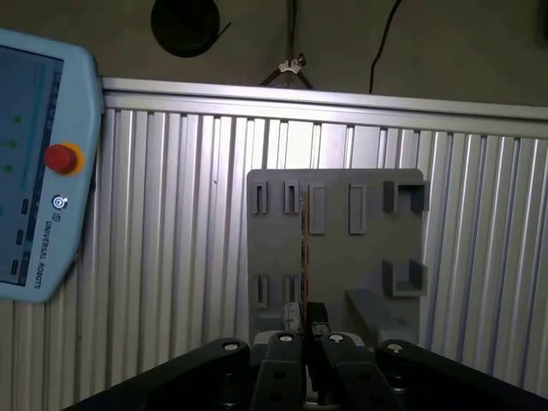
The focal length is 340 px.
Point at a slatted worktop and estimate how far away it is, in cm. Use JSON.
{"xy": [172, 256], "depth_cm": 40.9}
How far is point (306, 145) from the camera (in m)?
0.399
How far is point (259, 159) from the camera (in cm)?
40.1
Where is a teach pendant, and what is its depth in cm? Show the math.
Position in the image: (34, 163)
Opposite edges: (52, 40), (52, 295)
Size in the image = 295 - 40 = 255 px
Physical size ≈ 28.3 cm
Depth = focal length × physical size / size in the image = 340 × 28.3 / 255 = 37.7 cm
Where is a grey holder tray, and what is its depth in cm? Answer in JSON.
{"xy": [343, 256], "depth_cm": 40.0}
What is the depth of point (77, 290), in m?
0.414
